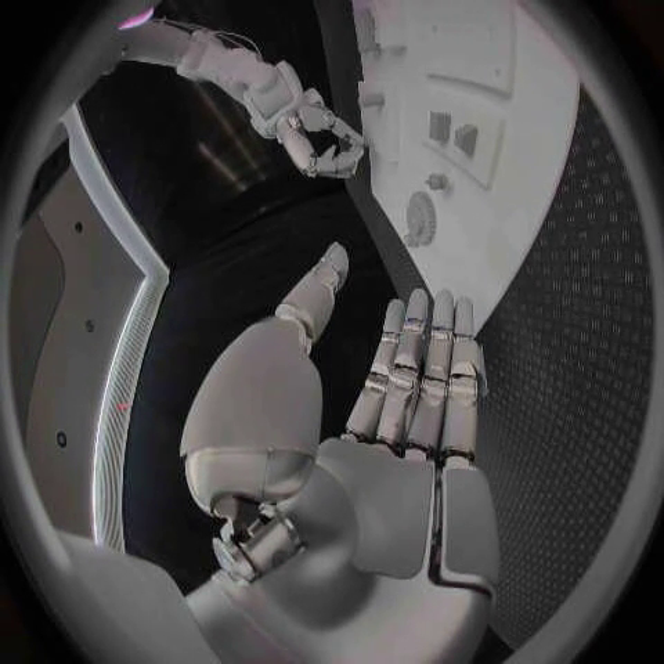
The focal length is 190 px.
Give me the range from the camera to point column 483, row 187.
About 4.5 inches
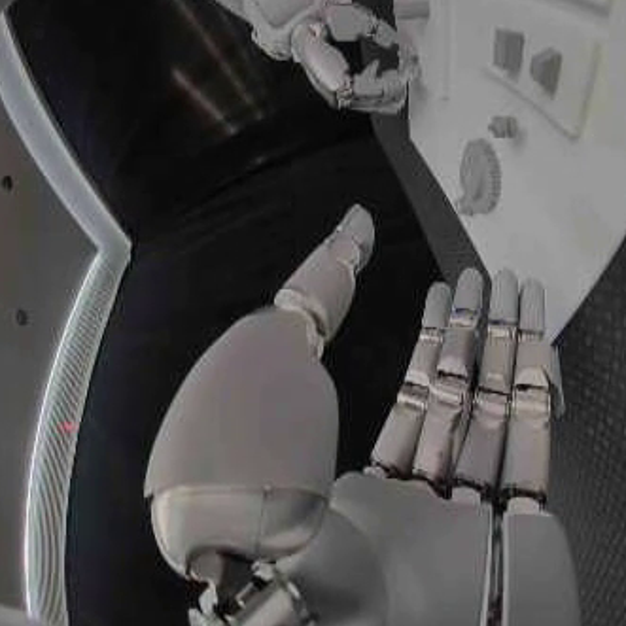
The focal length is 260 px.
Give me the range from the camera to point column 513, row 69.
About 4.1 inches
